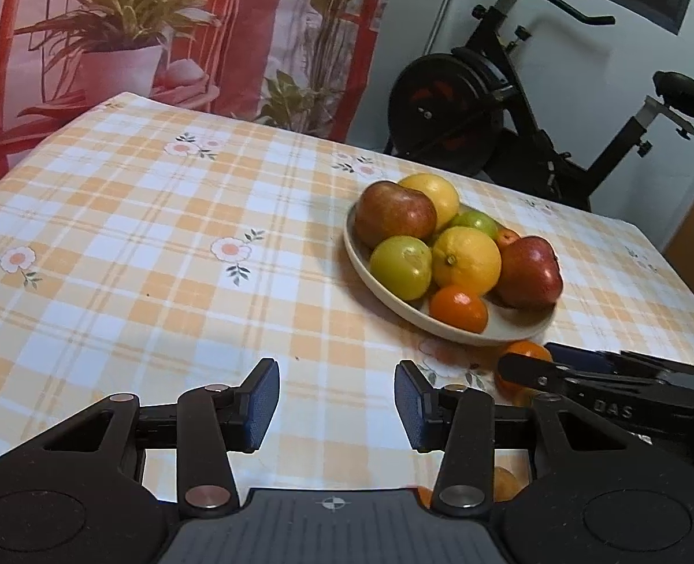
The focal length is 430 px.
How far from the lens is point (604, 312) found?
1.315 feet

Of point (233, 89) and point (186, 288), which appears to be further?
point (233, 89)

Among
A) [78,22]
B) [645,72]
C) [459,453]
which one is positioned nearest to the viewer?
[459,453]

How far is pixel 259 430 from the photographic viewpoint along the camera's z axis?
107 millimetres

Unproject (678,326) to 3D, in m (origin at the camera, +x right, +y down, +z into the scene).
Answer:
(0.421, 0.061, 0.428)

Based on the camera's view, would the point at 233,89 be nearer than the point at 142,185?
No

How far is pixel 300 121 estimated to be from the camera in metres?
0.97

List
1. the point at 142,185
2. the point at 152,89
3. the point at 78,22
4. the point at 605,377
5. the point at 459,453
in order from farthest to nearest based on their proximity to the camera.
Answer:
the point at 152,89 → the point at 78,22 → the point at 142,185 → the point at 605,377 → the point at 459,453

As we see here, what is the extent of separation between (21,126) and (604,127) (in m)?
1.63

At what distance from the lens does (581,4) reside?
1150 mm

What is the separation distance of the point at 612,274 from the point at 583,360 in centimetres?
26.4

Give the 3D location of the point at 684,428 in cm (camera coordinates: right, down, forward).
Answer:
(16.9, 7.5, 15.8)

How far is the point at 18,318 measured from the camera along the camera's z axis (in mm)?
216

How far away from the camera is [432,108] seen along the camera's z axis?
4.714 ft

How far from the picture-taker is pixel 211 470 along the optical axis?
2.70 inches

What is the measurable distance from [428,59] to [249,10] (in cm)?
92.5

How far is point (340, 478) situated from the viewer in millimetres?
210

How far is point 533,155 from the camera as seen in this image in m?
1.26

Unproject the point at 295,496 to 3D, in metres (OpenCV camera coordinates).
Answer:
(-0.008, 0.034, 0.061)

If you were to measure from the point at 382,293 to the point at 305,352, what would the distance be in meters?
0.07

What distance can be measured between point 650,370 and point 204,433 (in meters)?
0.29

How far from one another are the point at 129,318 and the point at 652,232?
161.7cm

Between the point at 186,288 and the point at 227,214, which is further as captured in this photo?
the point at 227,214
